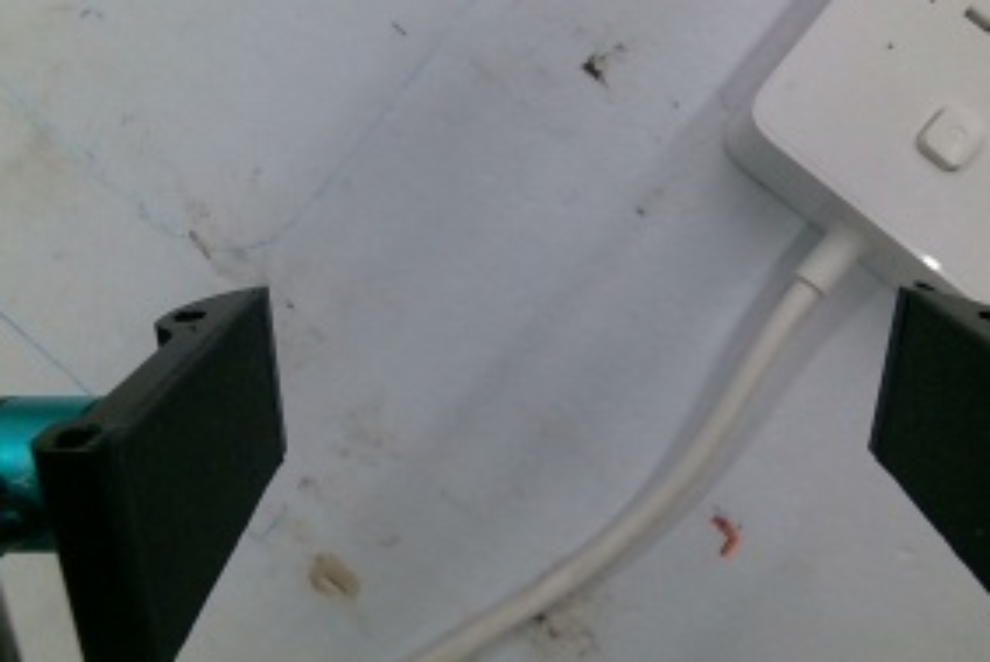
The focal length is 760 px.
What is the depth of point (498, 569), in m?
0.22
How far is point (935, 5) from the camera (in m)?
0.18
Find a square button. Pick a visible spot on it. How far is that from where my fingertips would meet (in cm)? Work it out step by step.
Where the fingertips would meet: at (575, 373), depth: about 11.4 cm
Square button: at (953, 134), depth: about 17.9 cm
Forward = object depth - fingertip depth = 17.9 - 11.4 = 6.5 cm
Right of the fingertips: about 9.5 cm
Down from the fingertips: about -5.2 cm
Straight-line distance = sqrt(forward^2 + right^2 + down^2) = sqrt(6.5^2 + 9.5^2 + (-5.2)^2) = 12.6 cm
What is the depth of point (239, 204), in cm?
22.3
